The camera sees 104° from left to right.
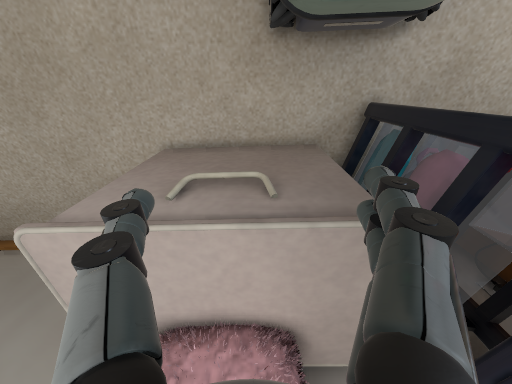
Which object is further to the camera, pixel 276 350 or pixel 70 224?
pixel 276 350

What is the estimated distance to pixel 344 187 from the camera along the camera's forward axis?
0.400 metres

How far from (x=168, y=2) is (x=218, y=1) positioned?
0.139 m

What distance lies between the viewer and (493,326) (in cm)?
46.5

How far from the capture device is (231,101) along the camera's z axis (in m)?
0.662

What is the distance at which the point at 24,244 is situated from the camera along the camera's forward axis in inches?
11.89

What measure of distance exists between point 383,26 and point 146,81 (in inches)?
27.59

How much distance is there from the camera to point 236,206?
348 millimetres

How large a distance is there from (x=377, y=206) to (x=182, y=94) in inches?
28.12

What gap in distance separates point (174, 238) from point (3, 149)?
38.18 inches

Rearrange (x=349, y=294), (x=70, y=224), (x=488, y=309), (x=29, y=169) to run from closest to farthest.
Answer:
(x=70, y=224) → (x=349, y=294) → (x=488, y=309) → (x=29, y=169)

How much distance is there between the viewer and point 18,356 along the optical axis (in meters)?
0.526

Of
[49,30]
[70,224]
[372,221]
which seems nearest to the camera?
[372,221]

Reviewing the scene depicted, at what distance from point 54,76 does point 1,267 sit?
79.8cm

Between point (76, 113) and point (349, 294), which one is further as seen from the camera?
point (76, 113)

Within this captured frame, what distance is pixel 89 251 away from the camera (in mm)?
74

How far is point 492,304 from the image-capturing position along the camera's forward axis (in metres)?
0.471

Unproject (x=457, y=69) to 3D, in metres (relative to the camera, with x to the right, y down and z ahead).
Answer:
(0.620, -0.377, 0.613)

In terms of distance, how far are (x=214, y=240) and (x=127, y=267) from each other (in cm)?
23.1

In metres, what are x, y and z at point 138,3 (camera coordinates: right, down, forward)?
(-0.326, -0.522, 0.552)

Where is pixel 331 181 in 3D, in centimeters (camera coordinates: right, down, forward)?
(16.2, -2.3, 42.7)

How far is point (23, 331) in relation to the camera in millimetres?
582

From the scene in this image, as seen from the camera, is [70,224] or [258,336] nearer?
[70,224]
